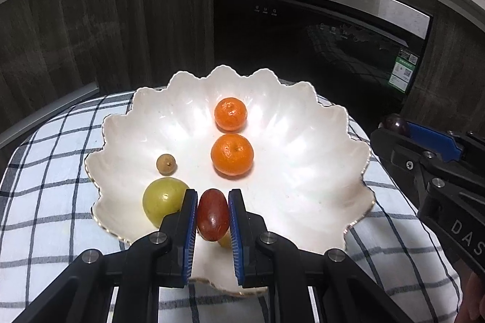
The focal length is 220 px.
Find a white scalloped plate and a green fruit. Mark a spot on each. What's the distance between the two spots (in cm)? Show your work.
White scalloped plate: at (306, 183), depth ~ 23.4 cm
Green fruit: at (162, 205), depth ~ 17.9 cm
Offset across the image ~ 14.8 cm
Depth offset = 23.4 - 17.9 = 5.5 cm
Distance = sqrt(offset across the image**2 + depth offset**2) = sqrt(14.8**2 + 5.5**2) = 15.8 cm
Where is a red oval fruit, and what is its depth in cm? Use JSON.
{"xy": [213, 219], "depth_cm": 10.2}
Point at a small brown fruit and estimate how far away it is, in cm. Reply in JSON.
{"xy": [166, 164], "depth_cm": 24.3}
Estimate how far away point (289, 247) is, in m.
0.068
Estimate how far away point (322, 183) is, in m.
0.222
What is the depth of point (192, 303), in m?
0.154
